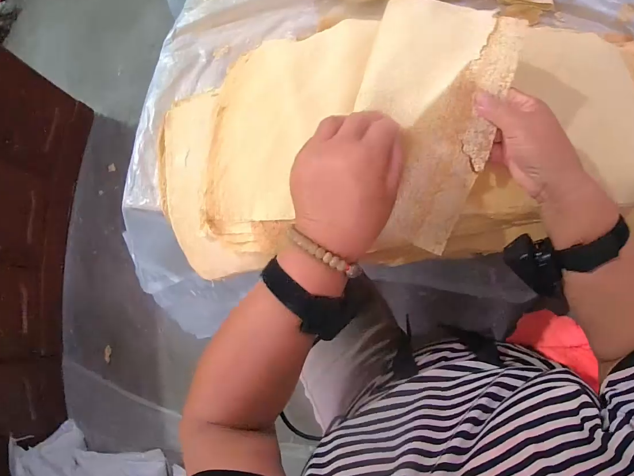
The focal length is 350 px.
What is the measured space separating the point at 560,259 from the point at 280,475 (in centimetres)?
33.5

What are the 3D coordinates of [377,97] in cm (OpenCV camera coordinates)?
(6.2, -15.1, 35.6)

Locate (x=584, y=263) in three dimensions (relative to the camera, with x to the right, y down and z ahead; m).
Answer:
(0.244, 0.031, 0.259)

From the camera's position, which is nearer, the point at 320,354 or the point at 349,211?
the point at 349,211

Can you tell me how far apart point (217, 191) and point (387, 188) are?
236 mm

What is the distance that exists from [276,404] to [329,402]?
0.691 ft

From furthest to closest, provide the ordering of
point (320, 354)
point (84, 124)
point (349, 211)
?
point (84, 124) → point (320, 354) → point (349, 211)

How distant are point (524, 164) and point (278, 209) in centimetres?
26.4

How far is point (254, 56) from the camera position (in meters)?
0.453

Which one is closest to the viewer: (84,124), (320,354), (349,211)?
(349,211)

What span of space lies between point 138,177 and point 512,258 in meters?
0.541

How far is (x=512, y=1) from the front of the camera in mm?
429

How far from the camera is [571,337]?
0.429 m

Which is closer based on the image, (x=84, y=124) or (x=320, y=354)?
(x=320, y=354)

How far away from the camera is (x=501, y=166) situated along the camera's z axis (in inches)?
13.32

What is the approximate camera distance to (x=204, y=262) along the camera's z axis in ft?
1.579

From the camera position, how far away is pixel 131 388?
1111mm

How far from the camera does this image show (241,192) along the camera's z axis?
42.2cm

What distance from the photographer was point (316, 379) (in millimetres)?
487

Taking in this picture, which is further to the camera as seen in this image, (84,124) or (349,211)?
(84,124)

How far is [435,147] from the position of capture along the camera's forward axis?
331 mm

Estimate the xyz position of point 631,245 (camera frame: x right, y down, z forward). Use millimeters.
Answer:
(290, 17, 234)

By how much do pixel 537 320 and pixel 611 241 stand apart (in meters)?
0.315
